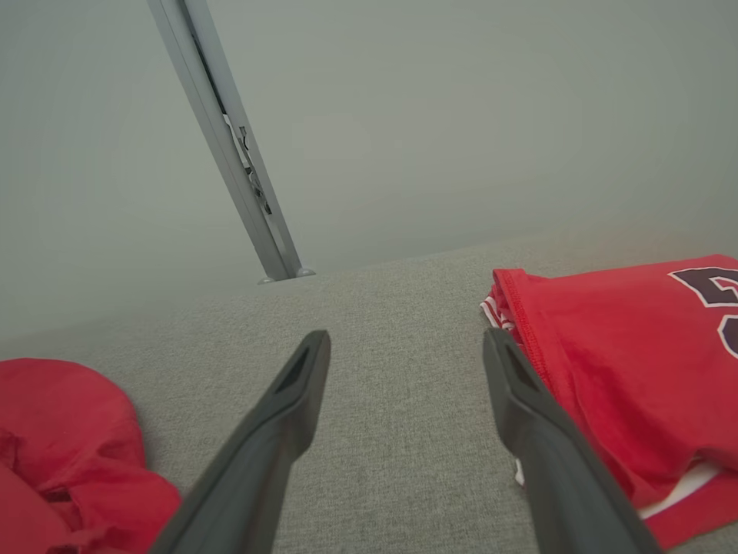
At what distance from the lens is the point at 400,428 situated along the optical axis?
217 mm

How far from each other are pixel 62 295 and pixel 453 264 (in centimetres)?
82.5

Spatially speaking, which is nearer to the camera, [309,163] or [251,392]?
[251,392]

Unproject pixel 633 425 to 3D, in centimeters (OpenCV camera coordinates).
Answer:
(12.0, 6.7, 15.6)

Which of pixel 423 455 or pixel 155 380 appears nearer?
pixel 423 455

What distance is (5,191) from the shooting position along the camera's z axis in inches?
27.73

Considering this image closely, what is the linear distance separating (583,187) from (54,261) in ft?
3.250

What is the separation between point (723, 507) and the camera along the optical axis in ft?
0.446

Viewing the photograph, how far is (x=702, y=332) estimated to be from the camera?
198 millimetres

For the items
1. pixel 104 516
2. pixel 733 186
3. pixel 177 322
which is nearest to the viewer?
pixel 104 516

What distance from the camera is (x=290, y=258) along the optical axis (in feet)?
2.499

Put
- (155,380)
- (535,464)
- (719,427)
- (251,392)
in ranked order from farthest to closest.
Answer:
(155,380) > (251,392) > (719,427) > (535,464)

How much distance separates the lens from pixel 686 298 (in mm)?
217

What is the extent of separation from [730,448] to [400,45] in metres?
0.596

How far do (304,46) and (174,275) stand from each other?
478 mm

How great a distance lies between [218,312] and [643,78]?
670 millimetres

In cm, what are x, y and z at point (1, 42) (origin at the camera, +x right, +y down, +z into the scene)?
(-53.3, -34.0, 58.9)

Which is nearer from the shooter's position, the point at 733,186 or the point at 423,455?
the point at 423,455

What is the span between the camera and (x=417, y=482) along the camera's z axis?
18.6cm

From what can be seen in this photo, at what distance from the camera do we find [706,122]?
0.563m

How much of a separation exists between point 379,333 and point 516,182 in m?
0.468

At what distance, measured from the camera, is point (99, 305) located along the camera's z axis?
0.818 meters

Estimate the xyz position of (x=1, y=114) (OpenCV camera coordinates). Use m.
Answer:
(-0.579, -0.256, 0.639)
